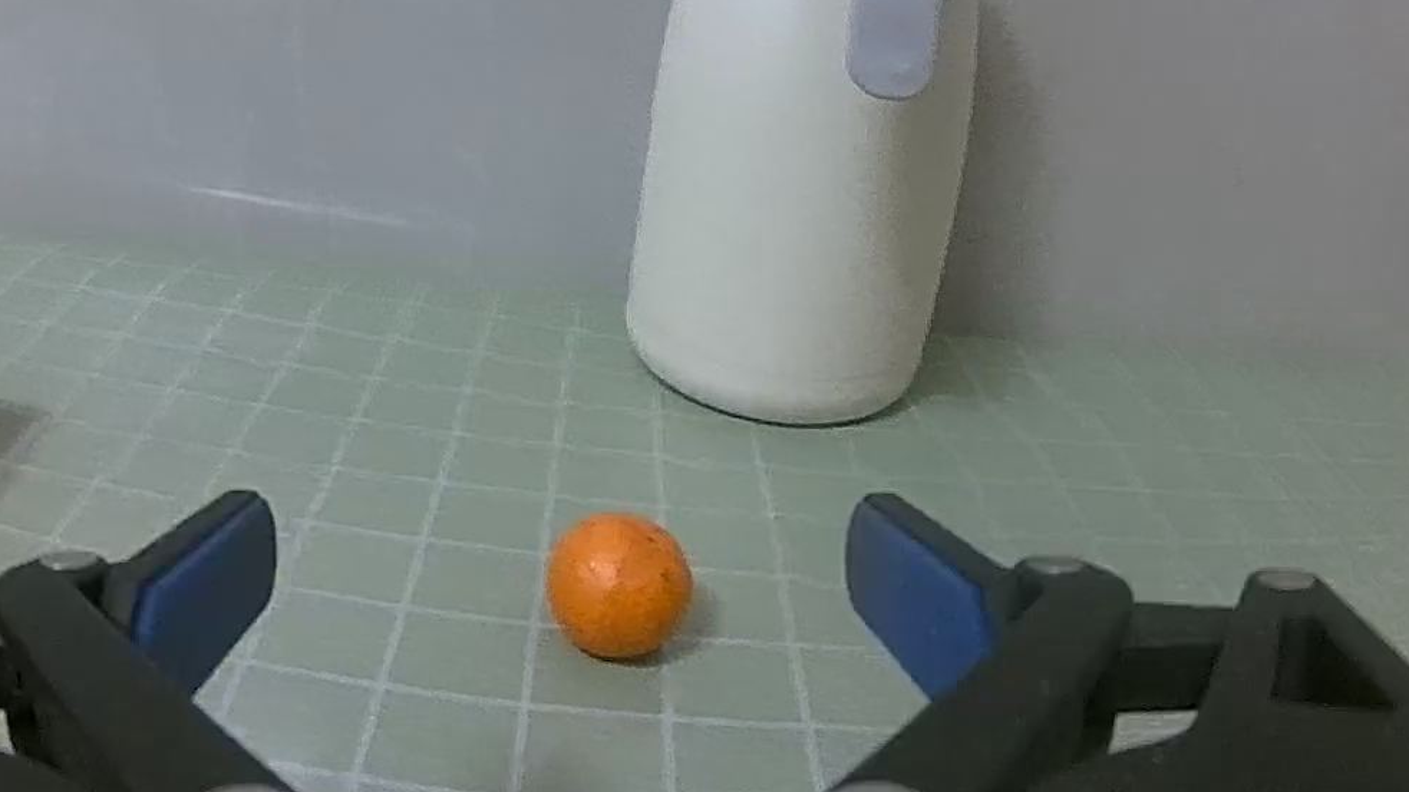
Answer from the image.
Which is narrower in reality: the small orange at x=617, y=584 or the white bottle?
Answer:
the small orange
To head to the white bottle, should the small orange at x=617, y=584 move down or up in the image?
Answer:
up
